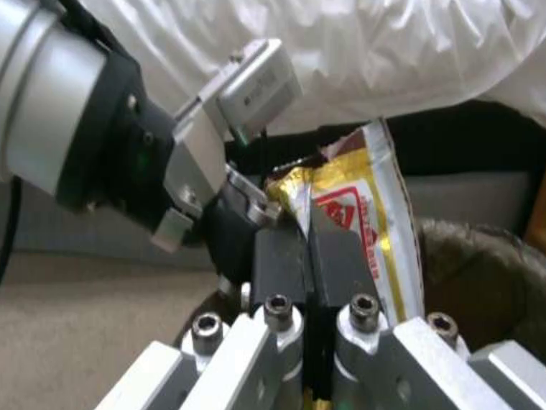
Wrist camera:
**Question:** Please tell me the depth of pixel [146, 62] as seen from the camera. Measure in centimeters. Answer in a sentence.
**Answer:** The camera is 59.5 centimetres from pixel [146, 62].

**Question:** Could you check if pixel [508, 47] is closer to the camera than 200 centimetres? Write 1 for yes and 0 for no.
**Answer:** 1

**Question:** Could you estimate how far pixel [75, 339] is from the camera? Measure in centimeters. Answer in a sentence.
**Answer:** It's about 62.7 centimetres away.

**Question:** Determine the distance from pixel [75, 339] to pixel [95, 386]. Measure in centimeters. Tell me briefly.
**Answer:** About 9.7 centimetres apart.

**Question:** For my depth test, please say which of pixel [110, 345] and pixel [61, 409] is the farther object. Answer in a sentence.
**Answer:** Pixel [110, 345] is deeper.

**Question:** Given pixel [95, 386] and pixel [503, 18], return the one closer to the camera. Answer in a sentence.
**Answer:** I'd say pixel [95, 386].

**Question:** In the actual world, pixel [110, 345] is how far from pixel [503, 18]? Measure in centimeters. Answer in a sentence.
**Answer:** I get 85.7 centimetres.

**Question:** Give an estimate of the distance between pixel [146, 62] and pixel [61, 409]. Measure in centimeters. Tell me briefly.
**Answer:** approx 44.2 centimetres

